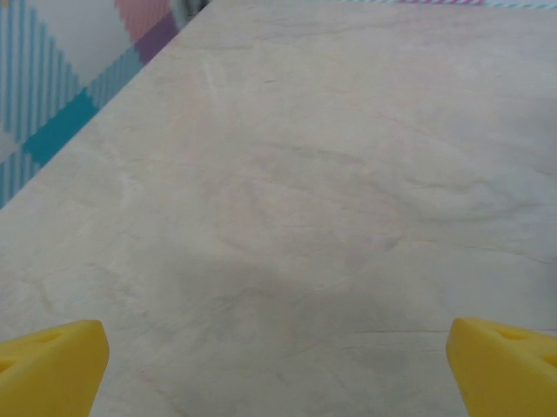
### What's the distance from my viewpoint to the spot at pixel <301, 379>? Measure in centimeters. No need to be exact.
15 centimeters

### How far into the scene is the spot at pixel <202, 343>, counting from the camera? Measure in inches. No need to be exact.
6 inches

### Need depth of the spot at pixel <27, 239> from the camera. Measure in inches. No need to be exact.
9 inches

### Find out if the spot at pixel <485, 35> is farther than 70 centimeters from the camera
no

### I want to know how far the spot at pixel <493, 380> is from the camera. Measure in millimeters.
75 millimeters

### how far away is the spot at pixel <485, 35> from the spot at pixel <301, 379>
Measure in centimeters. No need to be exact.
32 centimeters

